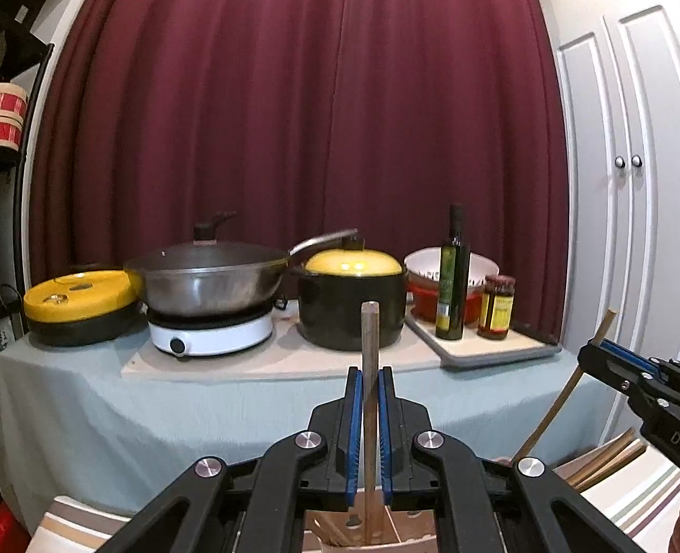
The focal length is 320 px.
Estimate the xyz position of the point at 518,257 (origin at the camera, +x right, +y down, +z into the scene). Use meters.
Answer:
(0.563, -0.067, 0.908)

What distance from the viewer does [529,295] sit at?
86.4cm

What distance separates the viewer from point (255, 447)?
0.40m

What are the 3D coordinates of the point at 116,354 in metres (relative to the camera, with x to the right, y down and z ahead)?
(-0.417, 0.132, 0.478)

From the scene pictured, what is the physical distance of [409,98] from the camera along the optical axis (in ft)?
2.85

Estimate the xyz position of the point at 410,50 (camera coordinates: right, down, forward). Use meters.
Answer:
(0.204, -0.733, 0.836)

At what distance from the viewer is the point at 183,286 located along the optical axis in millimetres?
457

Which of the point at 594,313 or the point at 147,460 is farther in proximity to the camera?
the point at 594,313

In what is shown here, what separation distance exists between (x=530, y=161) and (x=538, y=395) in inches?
27.90

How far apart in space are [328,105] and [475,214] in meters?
0.57

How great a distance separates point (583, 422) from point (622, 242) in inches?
23.10

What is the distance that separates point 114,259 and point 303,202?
629 mm

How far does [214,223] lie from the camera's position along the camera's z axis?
1.909ft

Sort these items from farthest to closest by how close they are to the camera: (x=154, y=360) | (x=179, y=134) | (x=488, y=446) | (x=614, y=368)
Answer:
(x=179, y=134) → (x=154, y=360) → (x=488, y=446) → (x=614, y=368)

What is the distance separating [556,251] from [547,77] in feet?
1.97

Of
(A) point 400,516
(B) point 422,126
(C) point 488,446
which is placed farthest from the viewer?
(B) point 422,126

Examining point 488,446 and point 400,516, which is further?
point 488,446

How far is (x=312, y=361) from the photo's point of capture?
0.55 meters

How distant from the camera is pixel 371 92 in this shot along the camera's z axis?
0.85m

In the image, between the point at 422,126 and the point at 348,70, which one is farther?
the point at 422,126

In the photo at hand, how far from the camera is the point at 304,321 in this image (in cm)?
61.7

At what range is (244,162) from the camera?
0.85m

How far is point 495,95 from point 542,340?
0.83 meters
